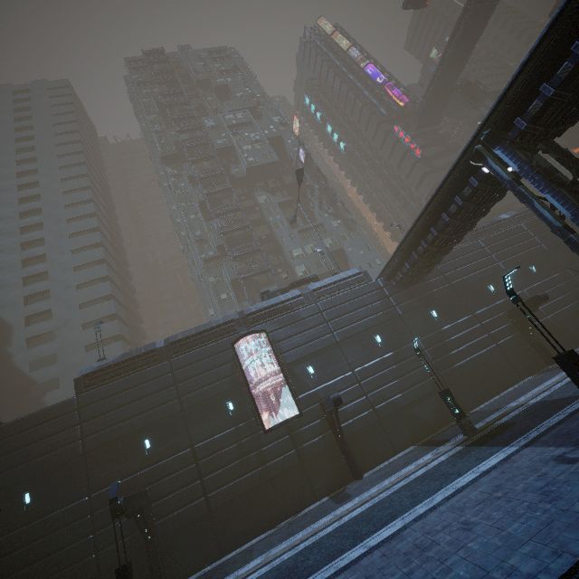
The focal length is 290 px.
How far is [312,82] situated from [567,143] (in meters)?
53.8

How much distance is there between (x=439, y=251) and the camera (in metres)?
20.4

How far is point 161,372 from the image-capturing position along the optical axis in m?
20.3

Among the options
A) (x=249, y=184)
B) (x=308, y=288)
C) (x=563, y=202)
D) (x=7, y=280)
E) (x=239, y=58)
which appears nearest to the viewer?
(x=563, y=202)

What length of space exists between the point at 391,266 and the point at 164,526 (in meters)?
23.1

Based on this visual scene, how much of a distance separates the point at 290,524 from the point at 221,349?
37.0 feet

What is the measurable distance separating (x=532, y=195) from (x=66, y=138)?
66712 millimetres

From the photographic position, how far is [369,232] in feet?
253

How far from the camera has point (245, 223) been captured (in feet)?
138

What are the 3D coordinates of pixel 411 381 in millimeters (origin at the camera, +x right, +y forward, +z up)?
(8991, 21391, -6785)

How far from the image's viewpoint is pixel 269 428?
18.5 m

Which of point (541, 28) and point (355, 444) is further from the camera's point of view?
point (541, 28)

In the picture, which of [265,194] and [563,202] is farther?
[265,194]

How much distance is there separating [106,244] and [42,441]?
32.7 metres

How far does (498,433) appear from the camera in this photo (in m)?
13.8

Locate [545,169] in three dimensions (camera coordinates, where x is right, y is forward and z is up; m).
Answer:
(12.71, 14.40, 5.96)

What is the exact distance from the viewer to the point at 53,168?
47.4 m

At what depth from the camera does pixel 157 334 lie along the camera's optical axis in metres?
67.3

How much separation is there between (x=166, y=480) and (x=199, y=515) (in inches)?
108

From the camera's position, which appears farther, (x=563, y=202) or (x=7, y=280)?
(x=7, y=280)

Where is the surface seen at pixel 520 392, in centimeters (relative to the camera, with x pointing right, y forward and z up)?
(1534, 1922, -682)

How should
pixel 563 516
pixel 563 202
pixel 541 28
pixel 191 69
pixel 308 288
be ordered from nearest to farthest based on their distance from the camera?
pixel 563 516 < pixel 563 202 < pixel 308 288 < pixel 191 69 < pixel 541 28

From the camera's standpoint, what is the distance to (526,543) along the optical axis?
6.41 metres
